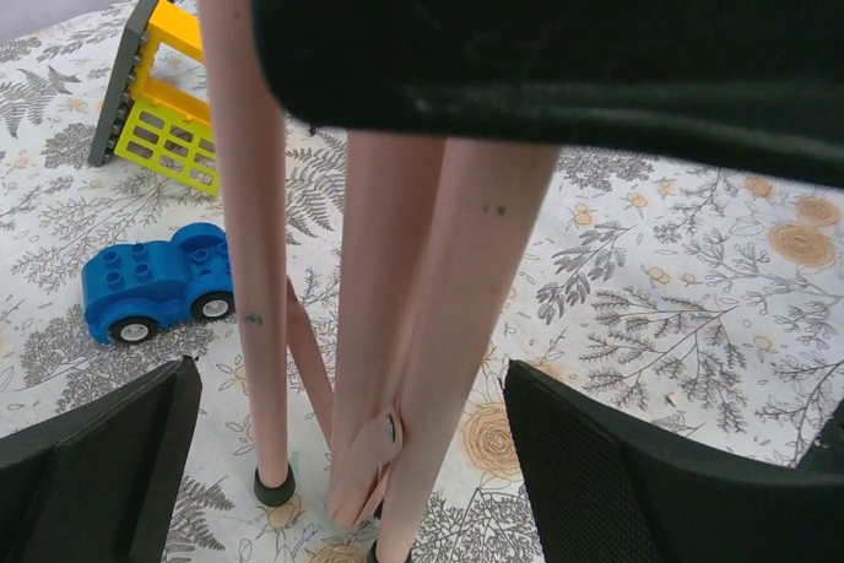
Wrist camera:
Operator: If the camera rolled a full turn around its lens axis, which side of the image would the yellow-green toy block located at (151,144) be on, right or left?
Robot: left
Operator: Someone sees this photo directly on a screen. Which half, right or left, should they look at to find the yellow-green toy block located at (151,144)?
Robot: left
